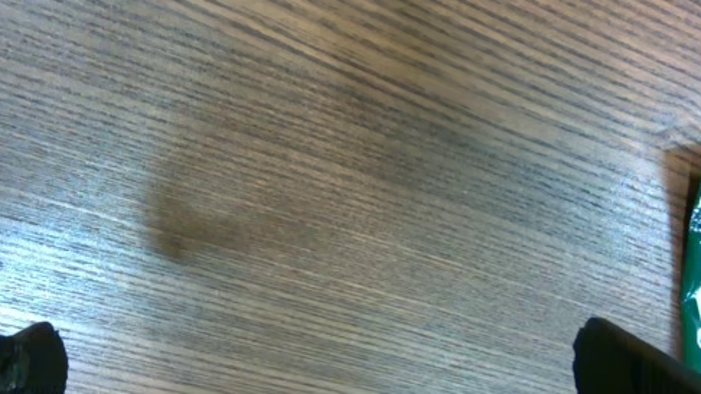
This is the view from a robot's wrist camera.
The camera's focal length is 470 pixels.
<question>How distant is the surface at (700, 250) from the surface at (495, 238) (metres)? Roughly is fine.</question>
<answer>Just about 0.06 metres.</answer>
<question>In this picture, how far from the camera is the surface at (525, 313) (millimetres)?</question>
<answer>Maybe 143 millimetres.</answer>
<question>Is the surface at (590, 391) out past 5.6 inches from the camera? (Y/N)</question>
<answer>N</answer>
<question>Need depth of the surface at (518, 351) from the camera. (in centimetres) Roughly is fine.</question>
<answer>That's 15 centimetres.</answer>
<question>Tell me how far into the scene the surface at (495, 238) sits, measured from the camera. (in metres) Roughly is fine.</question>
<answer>Looks like 0.13 metres.</answer>
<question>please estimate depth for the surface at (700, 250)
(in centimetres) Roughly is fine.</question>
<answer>The surface at (700, 250) sits about 14 centimetres away.</answer>
